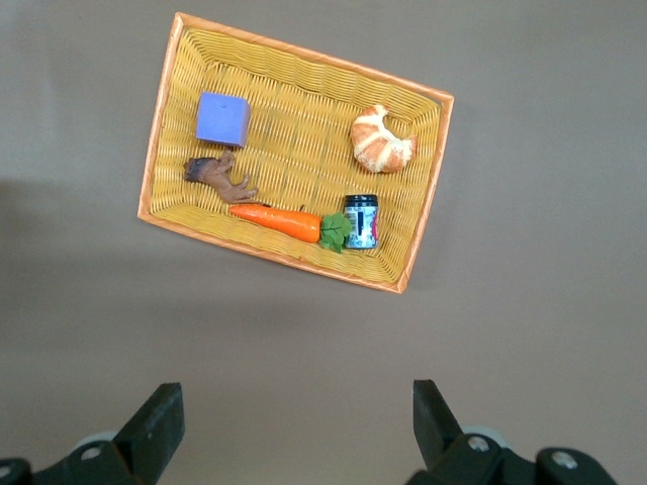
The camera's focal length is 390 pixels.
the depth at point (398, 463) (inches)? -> 25.5 inches
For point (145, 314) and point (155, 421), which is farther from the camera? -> point (145, 314)
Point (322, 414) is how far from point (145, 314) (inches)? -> 12.9 inches
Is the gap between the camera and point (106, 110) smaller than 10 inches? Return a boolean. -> false
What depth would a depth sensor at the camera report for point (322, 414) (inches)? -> 25.1 inches
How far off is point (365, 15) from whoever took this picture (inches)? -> 23.1 inches
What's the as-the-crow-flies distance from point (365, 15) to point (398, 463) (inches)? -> 28.2 inches
